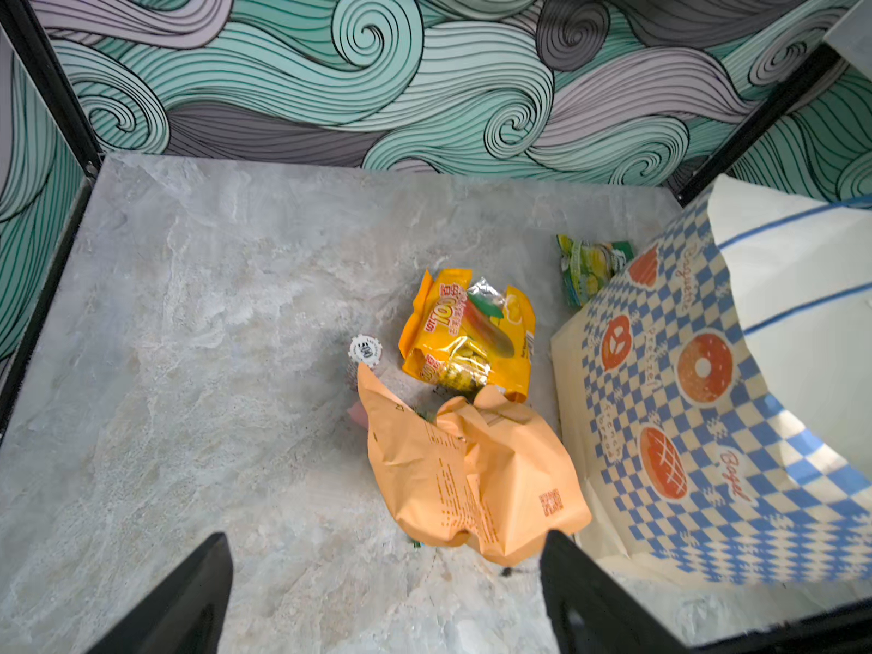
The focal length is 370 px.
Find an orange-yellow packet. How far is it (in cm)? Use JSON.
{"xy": [464, 350], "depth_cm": 43.5}
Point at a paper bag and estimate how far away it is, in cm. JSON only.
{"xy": [475, 478], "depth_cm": 37.4}
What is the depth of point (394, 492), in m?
0.284
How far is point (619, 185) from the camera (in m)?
0.801
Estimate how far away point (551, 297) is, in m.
0.599
